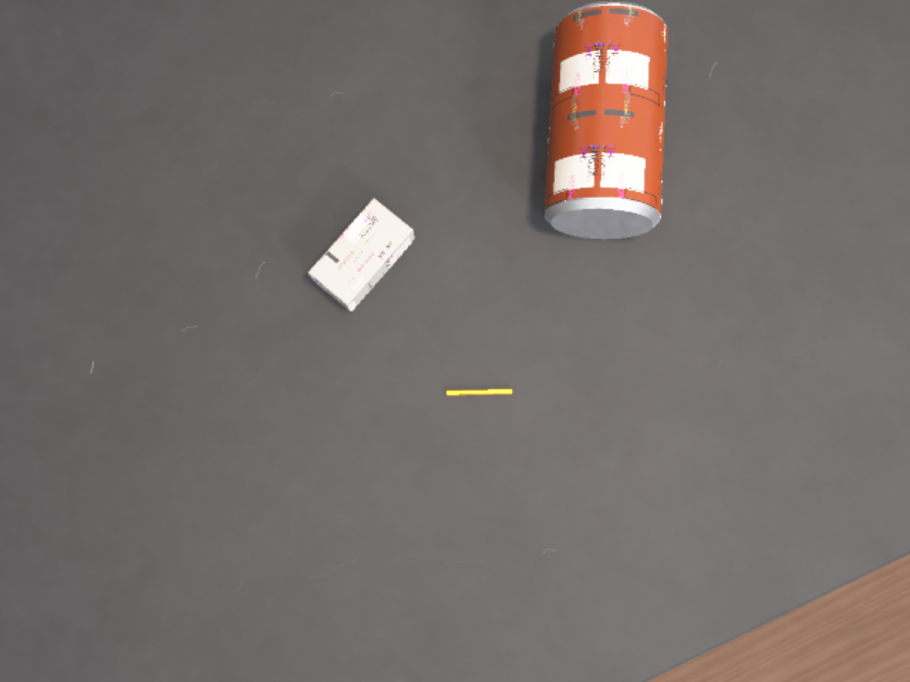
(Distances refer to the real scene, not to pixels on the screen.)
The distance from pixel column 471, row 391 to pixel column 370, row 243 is 10.5 cm.
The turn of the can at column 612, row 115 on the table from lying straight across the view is 86 degrees.
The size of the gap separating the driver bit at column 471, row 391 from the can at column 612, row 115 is 9.7 cm.
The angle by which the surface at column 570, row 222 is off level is 90 degrees.
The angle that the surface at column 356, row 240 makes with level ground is 0 degrees.
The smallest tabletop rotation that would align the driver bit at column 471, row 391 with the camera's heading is 89 degrees.
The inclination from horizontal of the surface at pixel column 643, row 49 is 27 degrees.
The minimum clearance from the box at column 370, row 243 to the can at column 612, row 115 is 7.7 cm.
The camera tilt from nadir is 10 degrees.
